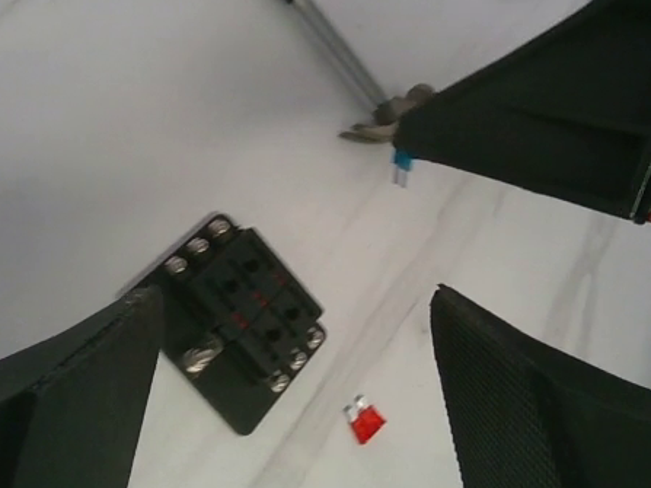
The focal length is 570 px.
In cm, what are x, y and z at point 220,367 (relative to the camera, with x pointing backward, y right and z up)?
(-26.0, -4.8, -5.6)

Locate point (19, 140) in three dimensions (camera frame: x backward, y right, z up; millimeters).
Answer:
(-242, -135, 46)

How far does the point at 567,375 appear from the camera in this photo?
0.09 meters

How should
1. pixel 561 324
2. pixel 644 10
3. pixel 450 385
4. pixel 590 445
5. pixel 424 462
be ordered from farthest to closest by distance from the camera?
pixel 561 324 > pixel 424 462 > pixel 644 10 > pixel 450 385 > pixel 590 445

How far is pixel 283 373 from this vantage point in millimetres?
275

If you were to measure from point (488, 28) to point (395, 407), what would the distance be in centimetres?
33.1

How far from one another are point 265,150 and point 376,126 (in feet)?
0.28

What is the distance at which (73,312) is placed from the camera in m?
0.24

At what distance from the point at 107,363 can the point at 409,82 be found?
1.119 feet

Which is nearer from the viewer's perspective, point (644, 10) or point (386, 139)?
point (644, 10)

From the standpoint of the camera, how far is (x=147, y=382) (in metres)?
0.14

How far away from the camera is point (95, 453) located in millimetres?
103

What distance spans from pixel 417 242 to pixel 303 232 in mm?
84

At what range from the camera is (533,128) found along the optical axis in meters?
0.18

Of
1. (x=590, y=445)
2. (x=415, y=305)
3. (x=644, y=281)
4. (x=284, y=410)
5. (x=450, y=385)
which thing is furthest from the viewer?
(x=644, y=281)

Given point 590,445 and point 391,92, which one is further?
point 391,92

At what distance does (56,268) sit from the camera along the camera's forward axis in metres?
0.24

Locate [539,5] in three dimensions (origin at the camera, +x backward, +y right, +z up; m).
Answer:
(-0.540, 0.202, 0.226)

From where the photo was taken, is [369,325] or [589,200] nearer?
[589,200]

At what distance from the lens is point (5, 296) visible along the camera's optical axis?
22.3 centimetres

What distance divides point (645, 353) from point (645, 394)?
17.60 inches

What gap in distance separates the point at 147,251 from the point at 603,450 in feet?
0.75

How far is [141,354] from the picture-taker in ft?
0.43
